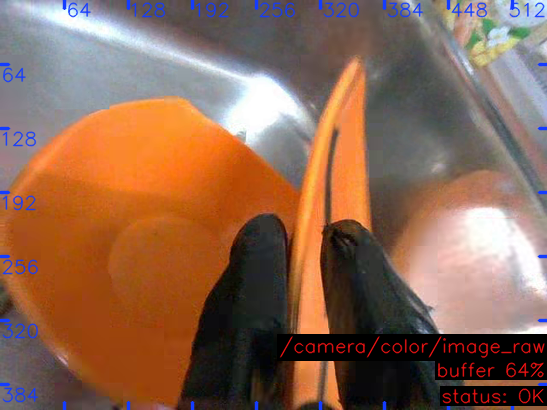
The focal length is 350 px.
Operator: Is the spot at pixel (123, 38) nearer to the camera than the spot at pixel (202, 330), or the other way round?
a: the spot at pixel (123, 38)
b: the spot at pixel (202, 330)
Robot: b
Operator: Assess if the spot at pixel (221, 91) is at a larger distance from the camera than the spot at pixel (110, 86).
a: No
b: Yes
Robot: b
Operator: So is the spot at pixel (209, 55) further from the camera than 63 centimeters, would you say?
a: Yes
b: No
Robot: b
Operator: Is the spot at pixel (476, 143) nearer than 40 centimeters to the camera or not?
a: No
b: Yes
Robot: b
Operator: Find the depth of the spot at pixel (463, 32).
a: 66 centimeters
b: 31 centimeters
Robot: b
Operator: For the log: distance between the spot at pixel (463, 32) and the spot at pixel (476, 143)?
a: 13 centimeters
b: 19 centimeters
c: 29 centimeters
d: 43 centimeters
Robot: a
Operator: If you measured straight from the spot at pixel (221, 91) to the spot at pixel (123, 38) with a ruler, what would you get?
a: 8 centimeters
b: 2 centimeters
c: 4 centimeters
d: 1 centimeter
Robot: a
